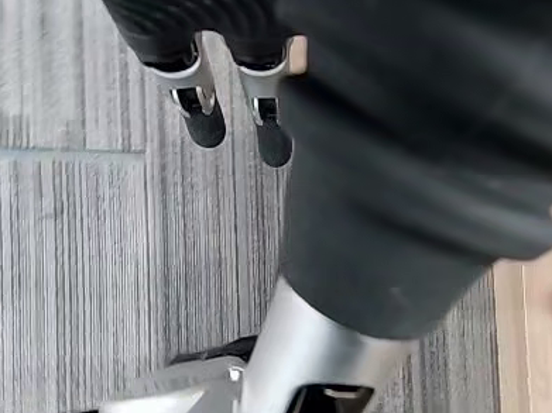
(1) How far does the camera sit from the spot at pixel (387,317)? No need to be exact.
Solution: Roughly 80 millimeters.
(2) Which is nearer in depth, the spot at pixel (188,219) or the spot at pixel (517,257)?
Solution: The spot at pixel (517,257).
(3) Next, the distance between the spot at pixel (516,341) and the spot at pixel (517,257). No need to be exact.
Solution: Roughly 630 millimeters.
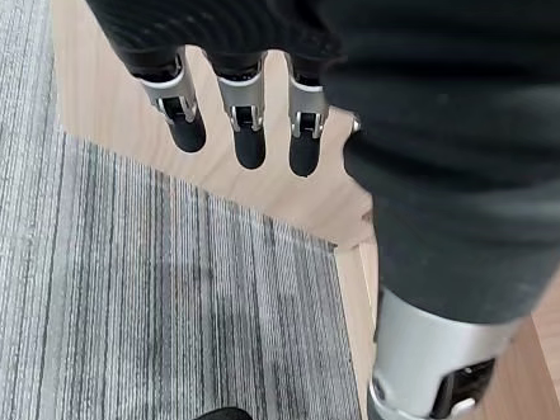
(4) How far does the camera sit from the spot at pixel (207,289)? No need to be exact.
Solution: Roughly 532 millimeters.
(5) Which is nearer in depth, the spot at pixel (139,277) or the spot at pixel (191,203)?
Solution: The spot at pixel (139,277).
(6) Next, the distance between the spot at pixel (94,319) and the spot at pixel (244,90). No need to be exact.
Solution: Roughly 408 millimeters.
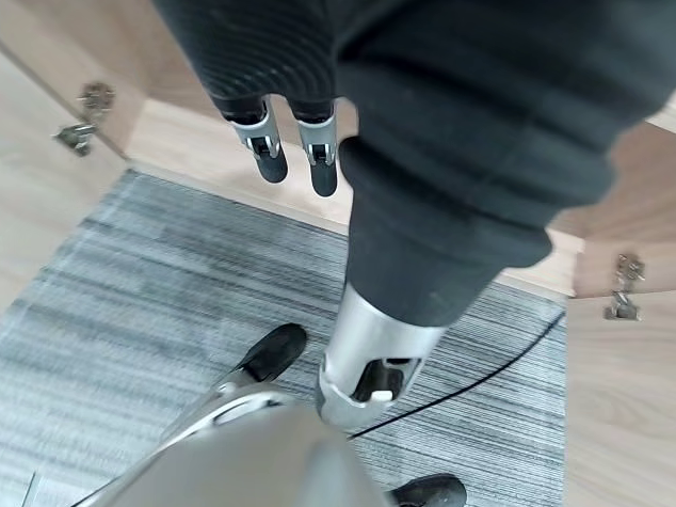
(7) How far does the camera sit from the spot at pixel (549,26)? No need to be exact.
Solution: Roughly 42 millimeters.
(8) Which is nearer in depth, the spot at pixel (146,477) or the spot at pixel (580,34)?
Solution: The spot at pixel (580,34).
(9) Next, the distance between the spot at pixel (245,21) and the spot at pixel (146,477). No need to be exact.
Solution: Roughly 223 millimeters.
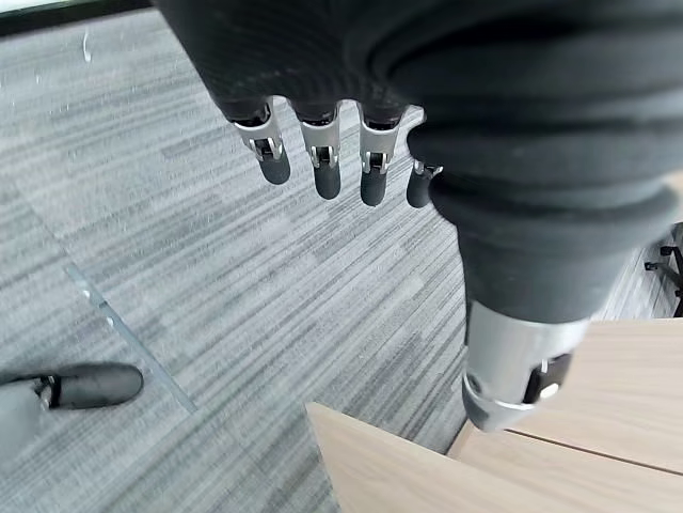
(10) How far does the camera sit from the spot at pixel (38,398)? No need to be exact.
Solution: Roughly 471 millimeters.
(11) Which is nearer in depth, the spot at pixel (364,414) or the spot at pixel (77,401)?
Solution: The spot at pixel (77,401).
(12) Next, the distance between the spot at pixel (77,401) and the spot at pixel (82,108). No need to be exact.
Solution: Roughly 486 millimeters.
